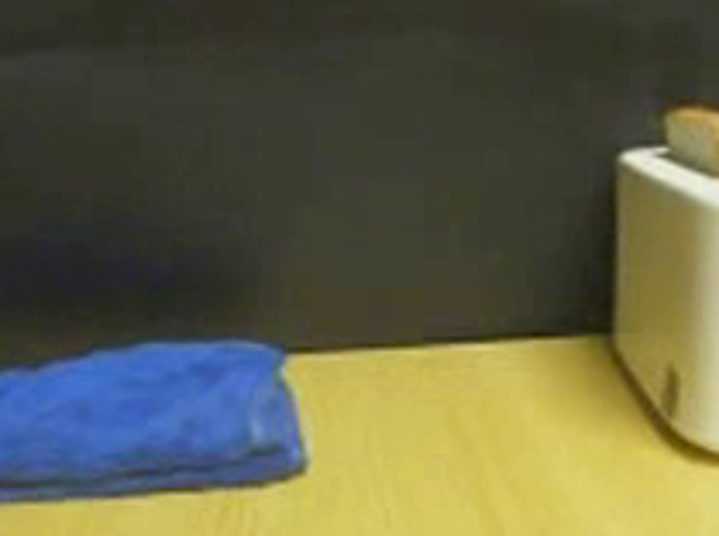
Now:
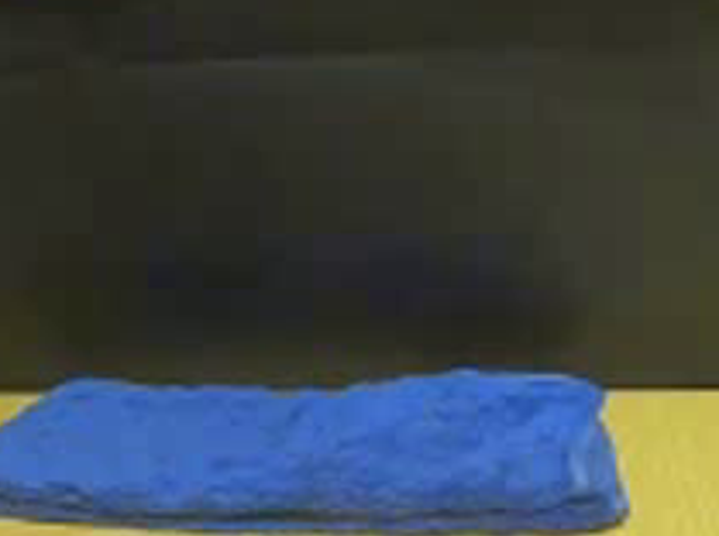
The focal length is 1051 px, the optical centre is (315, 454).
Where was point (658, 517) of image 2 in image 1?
[335, 464]
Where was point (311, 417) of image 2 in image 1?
[1, 398]
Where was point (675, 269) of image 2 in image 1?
[334, 237]
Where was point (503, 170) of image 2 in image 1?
[167, 155]
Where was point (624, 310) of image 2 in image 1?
[294, 279]
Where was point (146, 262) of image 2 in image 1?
out of view
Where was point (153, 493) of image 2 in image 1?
out of view
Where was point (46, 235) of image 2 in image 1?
out of view
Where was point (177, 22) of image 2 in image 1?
out of view
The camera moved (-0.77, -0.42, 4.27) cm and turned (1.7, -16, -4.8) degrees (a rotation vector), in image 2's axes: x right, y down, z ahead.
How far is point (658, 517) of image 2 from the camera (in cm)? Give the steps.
In image 1: (335, 464)
Lens distortion: too large to triangulate
Estimated depth ≈ 46.6 cm
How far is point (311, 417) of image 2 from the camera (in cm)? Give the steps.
In image 1: (1, 398)
Lens distortion: too large to triangulate
Estimated depth ≈ 57.6 cm
